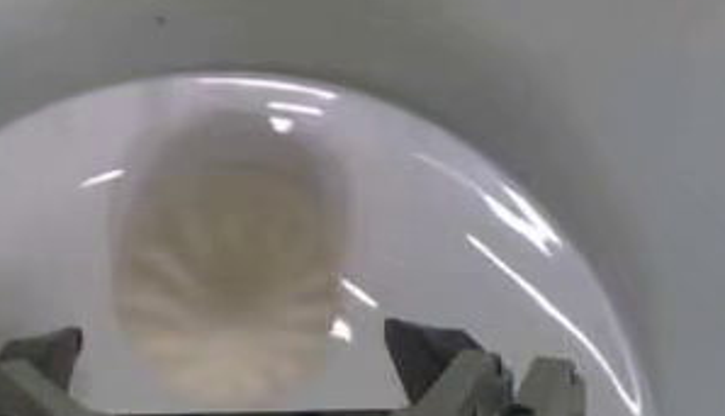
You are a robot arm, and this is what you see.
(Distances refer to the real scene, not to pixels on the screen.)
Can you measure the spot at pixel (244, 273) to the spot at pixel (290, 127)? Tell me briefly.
Roughly 5.4 cm in a straight line.
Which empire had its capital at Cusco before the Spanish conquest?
The Inca Empire had its capital at Cusco.
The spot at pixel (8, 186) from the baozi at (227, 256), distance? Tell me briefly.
Straight line: 8.0 cm.
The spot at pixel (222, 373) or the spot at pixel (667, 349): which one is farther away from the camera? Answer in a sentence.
The spot at pixel (667, 349) is deeper.
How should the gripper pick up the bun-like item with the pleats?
Close the jaws gently around its sides so that it isn't squashed or torn.
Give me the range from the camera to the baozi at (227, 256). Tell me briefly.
Maybe 26.9 cm.
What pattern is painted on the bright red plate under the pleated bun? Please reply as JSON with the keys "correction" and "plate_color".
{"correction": "The plate is not bright red; it is white, and no painted pattern is visible on it.", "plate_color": "white"}
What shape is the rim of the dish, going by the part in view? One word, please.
Curved
